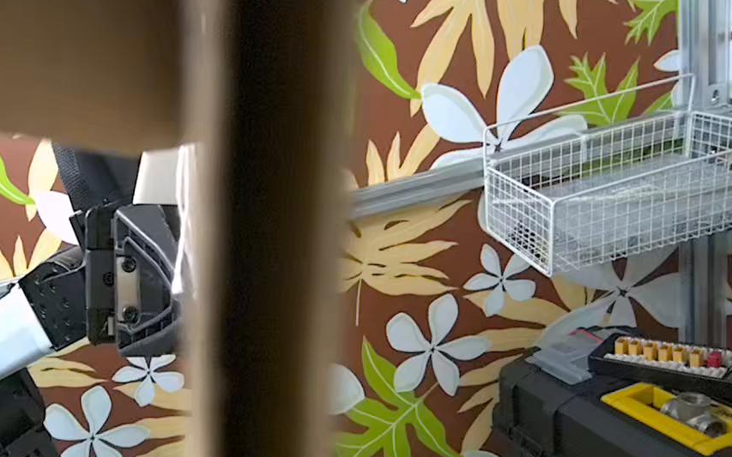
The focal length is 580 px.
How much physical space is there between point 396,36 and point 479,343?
40.6cm

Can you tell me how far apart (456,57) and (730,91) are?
12.93 inches

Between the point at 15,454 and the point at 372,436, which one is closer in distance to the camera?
the point at 15,454

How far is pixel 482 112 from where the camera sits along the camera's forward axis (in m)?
0.809

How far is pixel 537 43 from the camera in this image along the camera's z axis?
812 mm

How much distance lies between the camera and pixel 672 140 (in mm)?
858

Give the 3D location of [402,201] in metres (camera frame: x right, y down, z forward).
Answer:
(0.039, -0.029, 0.768)

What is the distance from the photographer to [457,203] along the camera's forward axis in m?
0.825

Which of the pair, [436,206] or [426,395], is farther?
[426,395]

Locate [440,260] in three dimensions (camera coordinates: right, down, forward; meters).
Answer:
(0.093, 0.044, 0.835)

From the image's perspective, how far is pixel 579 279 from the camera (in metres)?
0.897

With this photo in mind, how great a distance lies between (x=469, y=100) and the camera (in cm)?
80.1

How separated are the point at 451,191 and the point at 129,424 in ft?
1.743

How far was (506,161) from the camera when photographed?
794 mm

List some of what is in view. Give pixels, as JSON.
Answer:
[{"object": "bag", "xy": [257, 324]}]

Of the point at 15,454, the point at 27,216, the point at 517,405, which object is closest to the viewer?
the point at 15,454

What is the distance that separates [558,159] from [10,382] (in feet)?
2.285

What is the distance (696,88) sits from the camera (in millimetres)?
859
